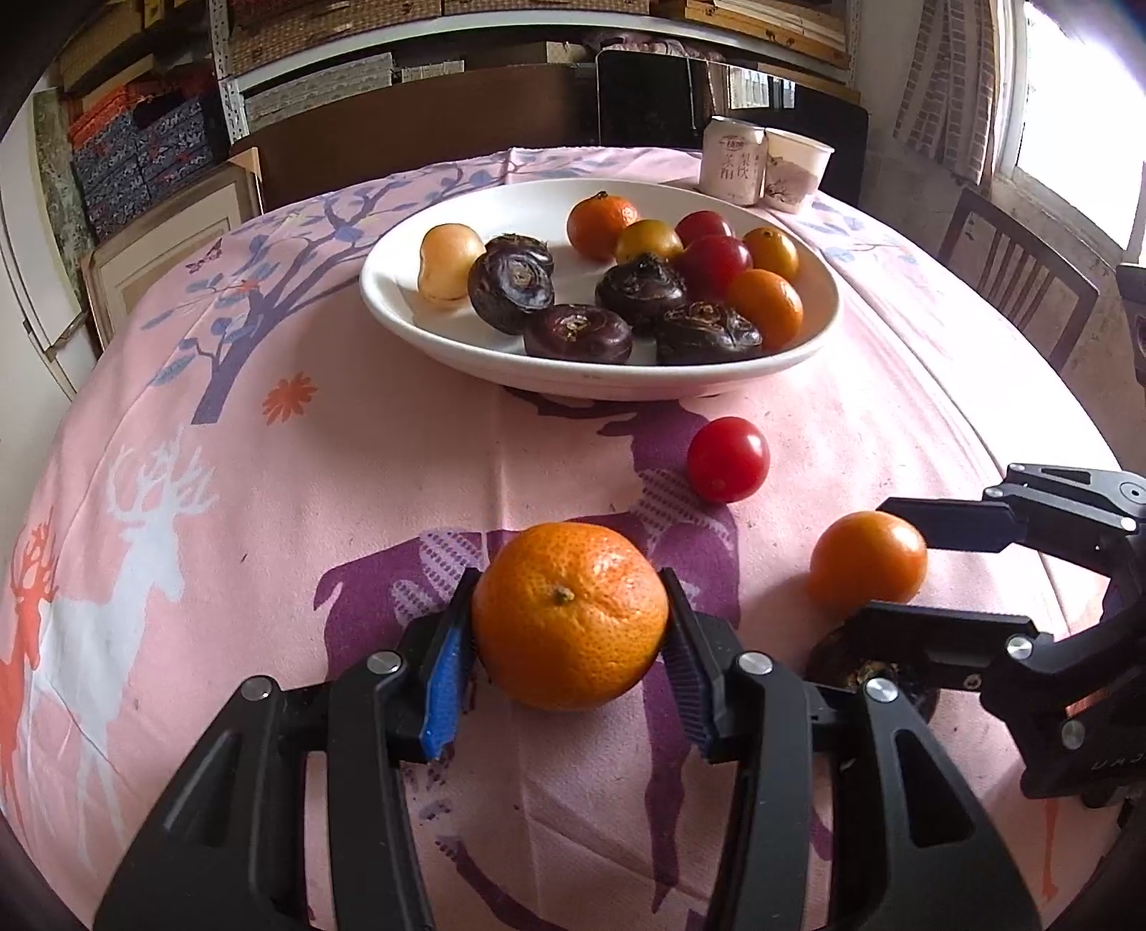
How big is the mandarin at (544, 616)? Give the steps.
True span ≈ 4.5 cm
Endpoints: (472, 621), (668, 610)
Span in pixels = √((668 - 472)² + (621 - 610)²) = 196 px
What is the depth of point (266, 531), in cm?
13.9
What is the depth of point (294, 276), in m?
0.272
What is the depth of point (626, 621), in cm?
8.8
